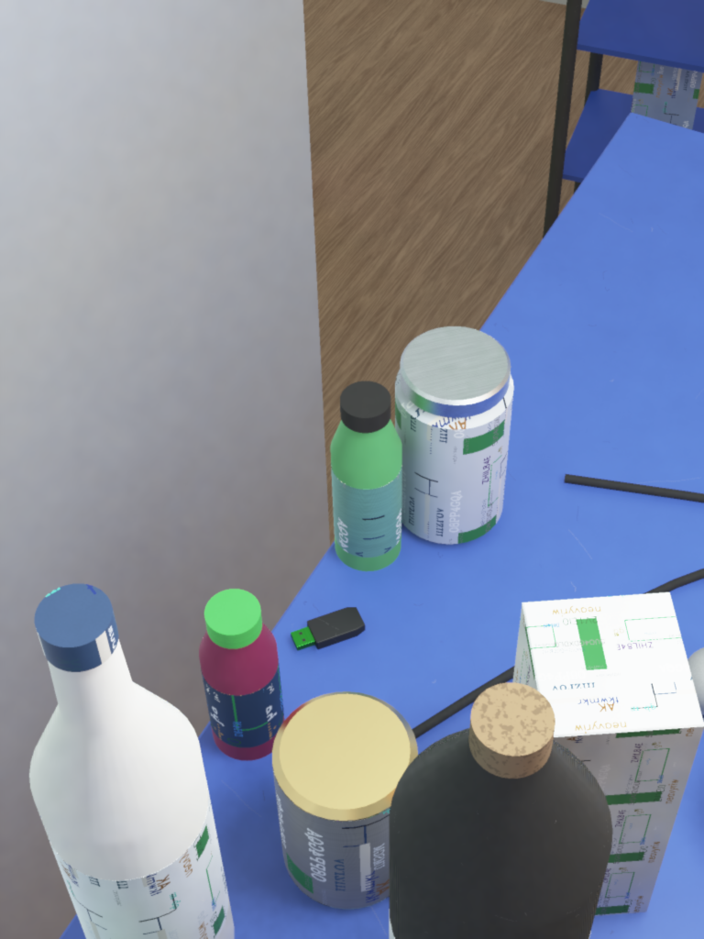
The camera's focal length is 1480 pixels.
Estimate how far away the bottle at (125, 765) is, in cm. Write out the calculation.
True size ≈ 7.4 cm
Endpoints: (30, 784), (200, 752)
Apparent size = √((200 − 30)² + (784 − 752)²) = 173 px
Depth = focal length × true size ÷ apparent size = 1480 × 7.4 ÷ 173 = 63.3 cm
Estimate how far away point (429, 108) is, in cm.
278.5
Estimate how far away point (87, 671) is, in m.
0.573
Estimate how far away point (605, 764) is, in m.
0.672
